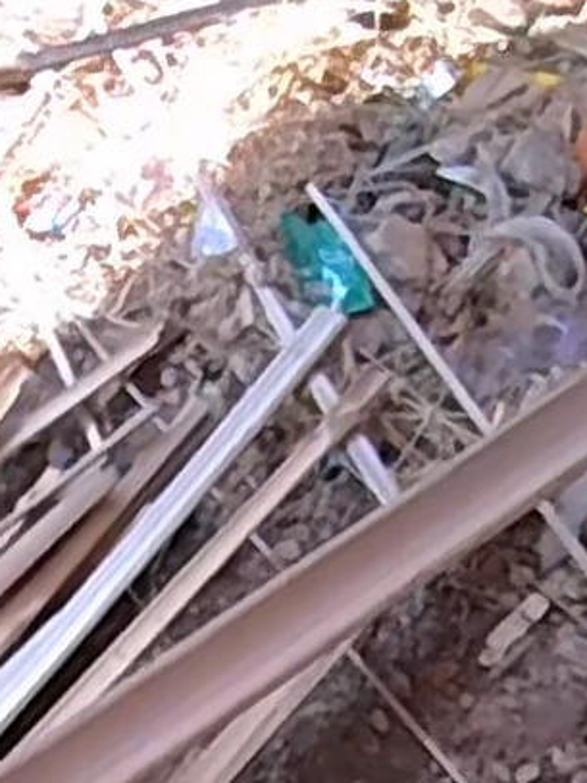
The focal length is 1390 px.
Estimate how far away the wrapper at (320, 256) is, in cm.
115.1
